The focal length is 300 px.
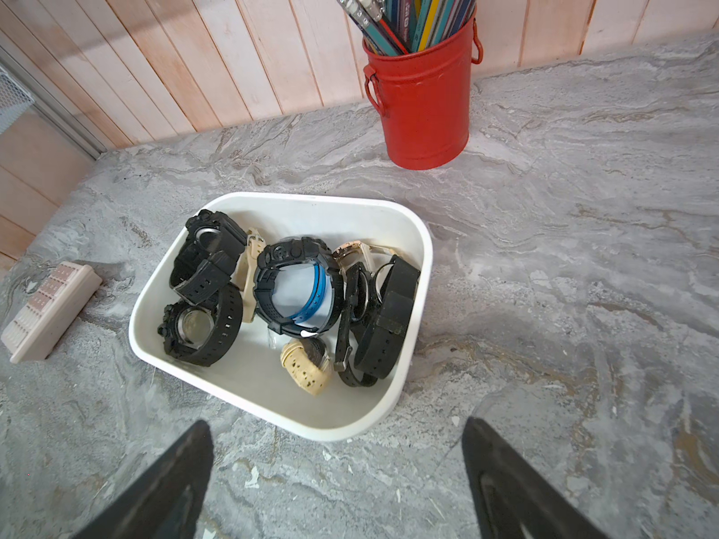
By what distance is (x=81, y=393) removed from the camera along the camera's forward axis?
32.2cm

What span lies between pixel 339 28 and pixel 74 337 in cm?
52.1

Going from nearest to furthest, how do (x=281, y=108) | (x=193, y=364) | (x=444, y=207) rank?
(x=193, y=364), (x=444, y=207), (x=281, y=108)

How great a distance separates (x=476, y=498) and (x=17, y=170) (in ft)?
2.72

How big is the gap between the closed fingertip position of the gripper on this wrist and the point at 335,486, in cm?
15.4

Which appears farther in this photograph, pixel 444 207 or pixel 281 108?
pixel 281 108

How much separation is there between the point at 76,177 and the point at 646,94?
93.4 centimetres

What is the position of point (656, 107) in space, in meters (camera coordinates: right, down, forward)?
(0.279, -0.142, 0.301)

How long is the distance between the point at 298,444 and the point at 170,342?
0.13m

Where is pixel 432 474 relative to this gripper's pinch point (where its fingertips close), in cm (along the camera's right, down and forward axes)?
(5.3, 7.8, 11.0)

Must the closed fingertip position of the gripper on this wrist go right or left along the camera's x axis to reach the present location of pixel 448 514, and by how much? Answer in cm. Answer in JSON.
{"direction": "right", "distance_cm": 6.0}

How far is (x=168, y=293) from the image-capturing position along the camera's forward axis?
28.1 centimetres

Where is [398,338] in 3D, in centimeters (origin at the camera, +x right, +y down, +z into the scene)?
(2.5, 4.3, 20.4)

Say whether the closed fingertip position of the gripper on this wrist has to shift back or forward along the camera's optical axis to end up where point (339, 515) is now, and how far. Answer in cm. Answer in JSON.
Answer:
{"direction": "forward", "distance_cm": 11.2}

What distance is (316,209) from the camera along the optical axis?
280mm

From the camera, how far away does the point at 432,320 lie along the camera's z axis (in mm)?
256

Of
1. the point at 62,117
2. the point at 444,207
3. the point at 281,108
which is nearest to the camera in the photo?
the point at 444,207

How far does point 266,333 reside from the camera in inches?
11.38

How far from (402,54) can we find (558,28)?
0.812 ft

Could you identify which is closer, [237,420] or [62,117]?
[237,420]

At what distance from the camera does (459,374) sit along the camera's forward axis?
231 millimetres

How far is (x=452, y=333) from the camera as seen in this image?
246mm

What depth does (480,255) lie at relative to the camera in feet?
0.90

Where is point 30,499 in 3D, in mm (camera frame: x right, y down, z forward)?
(-319, 208, 274)

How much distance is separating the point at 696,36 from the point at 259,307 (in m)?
0.51

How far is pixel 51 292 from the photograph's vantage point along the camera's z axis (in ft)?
1.25

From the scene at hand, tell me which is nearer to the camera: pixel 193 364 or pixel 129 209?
pixel 193 364
